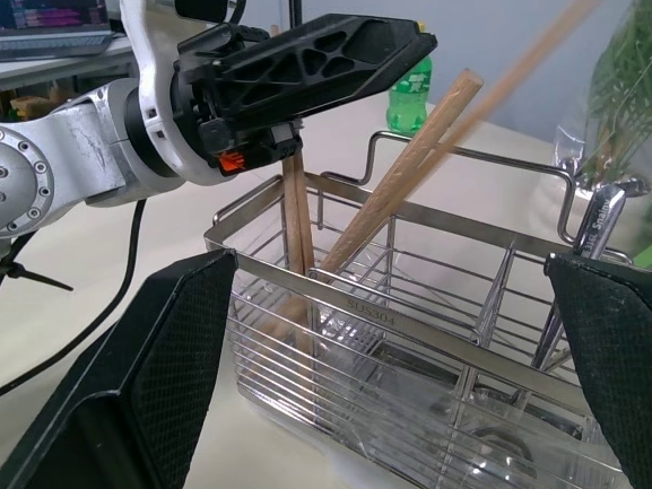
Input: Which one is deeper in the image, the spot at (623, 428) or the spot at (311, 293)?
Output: The spot at (311, 293)
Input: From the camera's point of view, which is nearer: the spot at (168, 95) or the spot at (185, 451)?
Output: The spot at (185, 451)
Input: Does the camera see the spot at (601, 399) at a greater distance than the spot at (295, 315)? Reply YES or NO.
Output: NO
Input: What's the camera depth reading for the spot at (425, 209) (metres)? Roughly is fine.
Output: 0.23 metres
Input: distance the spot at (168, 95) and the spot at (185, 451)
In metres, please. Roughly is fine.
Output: 0.16 metres
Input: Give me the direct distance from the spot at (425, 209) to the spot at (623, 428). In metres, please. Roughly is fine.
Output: 0.16 metres
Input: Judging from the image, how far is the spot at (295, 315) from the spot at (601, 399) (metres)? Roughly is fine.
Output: 0.17 metres
